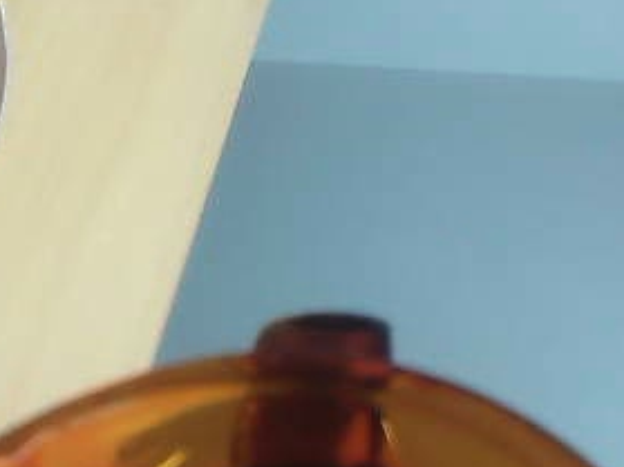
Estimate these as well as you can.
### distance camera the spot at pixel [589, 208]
The range from the camera to the spot at pixel [589, 208] is 2.381 meters.

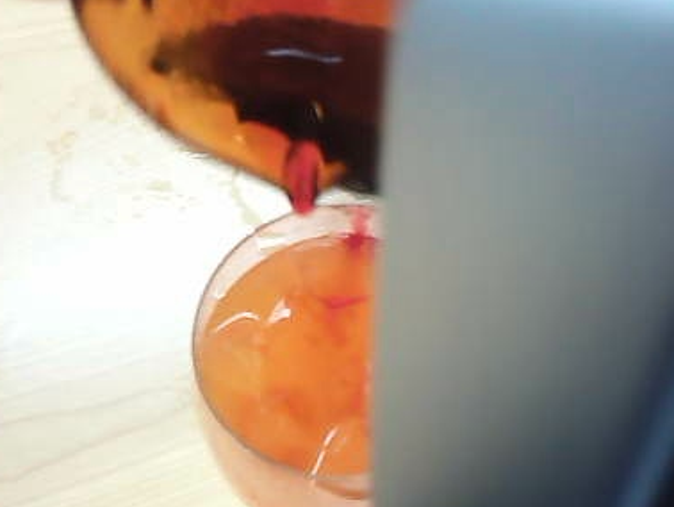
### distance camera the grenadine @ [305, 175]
The range from the camera to the grenadine @ [305, 175] is 0.129 meters.

